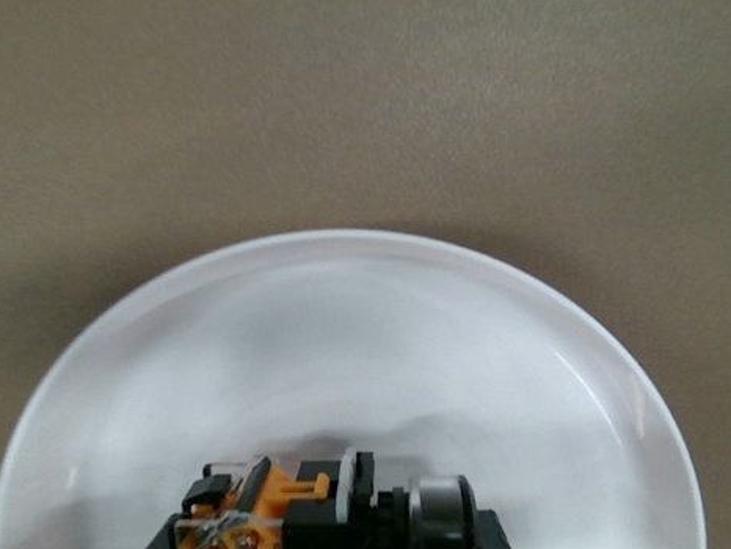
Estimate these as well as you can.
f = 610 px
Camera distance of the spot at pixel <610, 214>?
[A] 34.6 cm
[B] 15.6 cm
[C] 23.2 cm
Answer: B
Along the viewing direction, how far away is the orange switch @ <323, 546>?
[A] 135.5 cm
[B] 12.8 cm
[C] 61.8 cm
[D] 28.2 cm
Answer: B
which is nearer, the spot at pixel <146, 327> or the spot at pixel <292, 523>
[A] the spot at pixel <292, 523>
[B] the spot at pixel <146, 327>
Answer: A
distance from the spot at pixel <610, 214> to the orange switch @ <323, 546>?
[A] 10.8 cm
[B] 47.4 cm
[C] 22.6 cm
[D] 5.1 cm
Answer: A
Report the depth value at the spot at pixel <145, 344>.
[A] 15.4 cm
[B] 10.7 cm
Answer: A
